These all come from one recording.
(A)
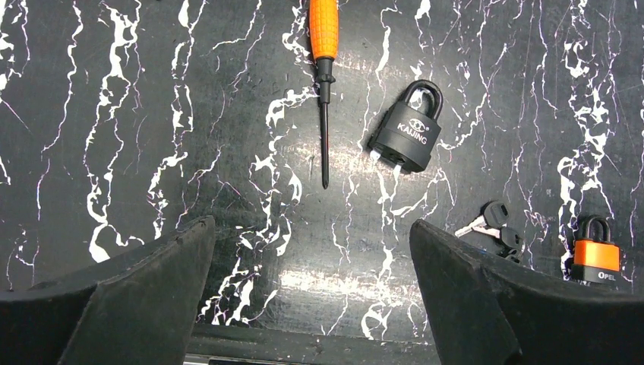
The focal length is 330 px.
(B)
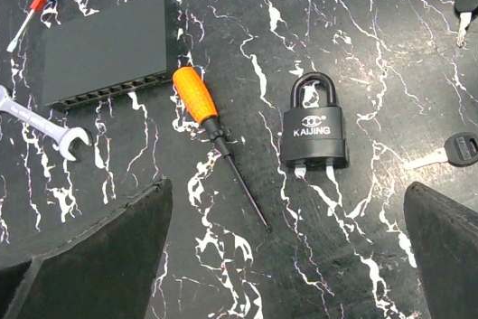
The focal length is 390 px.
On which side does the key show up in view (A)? right
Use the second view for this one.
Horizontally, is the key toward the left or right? right
